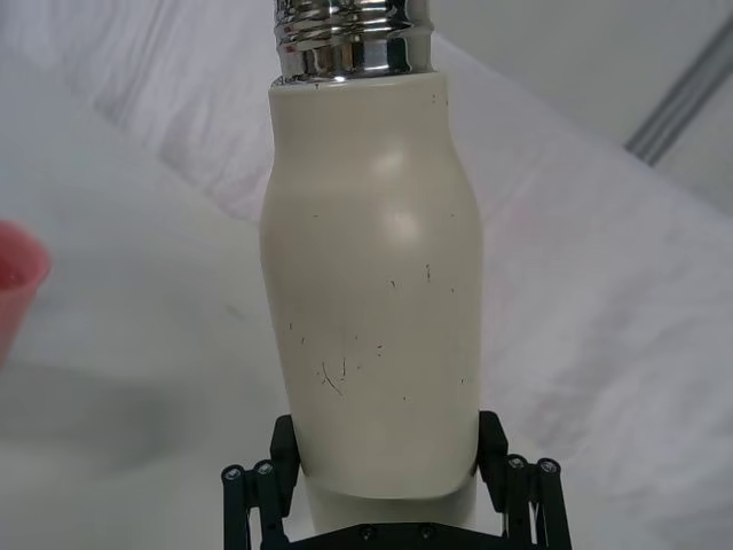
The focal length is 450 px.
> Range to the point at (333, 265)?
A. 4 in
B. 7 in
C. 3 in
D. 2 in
A
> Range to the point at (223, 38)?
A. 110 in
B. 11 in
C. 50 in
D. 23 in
D
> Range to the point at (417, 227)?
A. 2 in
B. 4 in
B
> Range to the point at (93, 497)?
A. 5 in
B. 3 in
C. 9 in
C
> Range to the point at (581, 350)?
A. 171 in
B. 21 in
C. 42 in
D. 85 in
B
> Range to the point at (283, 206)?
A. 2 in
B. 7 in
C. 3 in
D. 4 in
D
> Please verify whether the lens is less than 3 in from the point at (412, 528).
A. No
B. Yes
A
